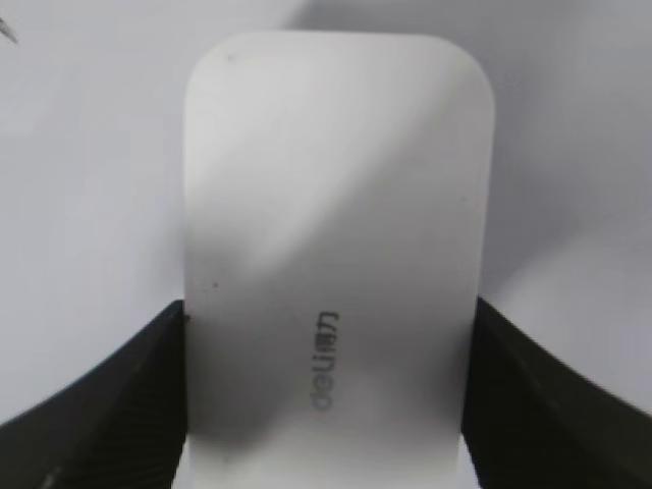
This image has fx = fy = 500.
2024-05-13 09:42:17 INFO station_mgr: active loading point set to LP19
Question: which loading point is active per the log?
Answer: LP19

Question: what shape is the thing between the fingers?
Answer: It looks like a tall rectangle with rounded corners.

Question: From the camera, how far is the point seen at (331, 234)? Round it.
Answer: 10cm

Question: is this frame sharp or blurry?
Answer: It's a bit soft and blurry overall.

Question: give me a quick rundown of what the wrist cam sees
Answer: A white rounded object with "deli 得力" printed on it sits between two dark gripper fingers at the bottom of the view. The background is a plain pale surface with soft shadows. A small dark bit of something pokes in at the top left corner.

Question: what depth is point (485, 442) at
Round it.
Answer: 10cm

